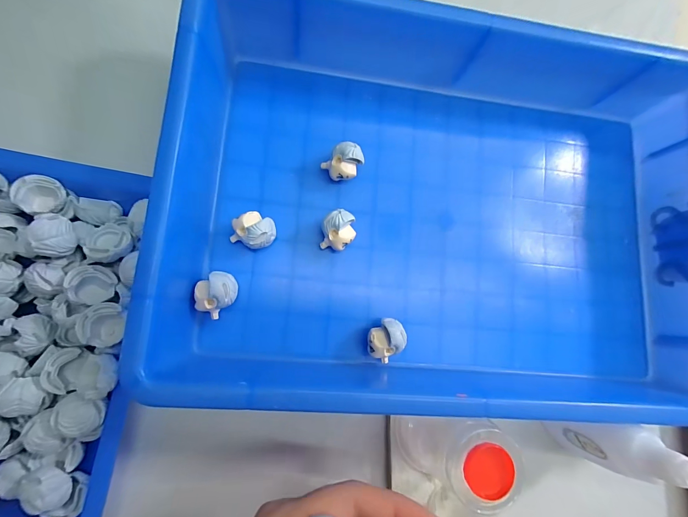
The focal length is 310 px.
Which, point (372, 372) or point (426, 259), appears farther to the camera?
point (426, 259)

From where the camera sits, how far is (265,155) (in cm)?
23.2

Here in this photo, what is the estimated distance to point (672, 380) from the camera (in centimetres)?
22.9

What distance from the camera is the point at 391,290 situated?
23.0cm

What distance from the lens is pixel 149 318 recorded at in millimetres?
155

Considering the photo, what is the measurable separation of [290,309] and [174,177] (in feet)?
0.36

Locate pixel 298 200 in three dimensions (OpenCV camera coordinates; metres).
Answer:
(-0.033, -0.043, 0.232)

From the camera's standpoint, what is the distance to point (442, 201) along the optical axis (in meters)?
0.24

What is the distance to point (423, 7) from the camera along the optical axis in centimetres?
19.8

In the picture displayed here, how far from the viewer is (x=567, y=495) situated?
22.7 cm

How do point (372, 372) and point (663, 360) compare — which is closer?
point (372, 372)

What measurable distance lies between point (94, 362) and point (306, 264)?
0.443 ft

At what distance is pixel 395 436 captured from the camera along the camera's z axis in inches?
8.27

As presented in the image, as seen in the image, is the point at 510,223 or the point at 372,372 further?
the point at 510,223

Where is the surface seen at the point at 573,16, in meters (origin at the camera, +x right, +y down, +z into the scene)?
(0.211, -0.223, 0.289)

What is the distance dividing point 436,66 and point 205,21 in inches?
6.14

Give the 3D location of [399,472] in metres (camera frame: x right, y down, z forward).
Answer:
(0.036, 0.141, 0.207)

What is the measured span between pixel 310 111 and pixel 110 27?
9.05 inches

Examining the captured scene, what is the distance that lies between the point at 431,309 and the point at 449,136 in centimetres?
13.8

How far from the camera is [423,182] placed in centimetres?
24.4

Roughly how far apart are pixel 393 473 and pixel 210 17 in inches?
12.14
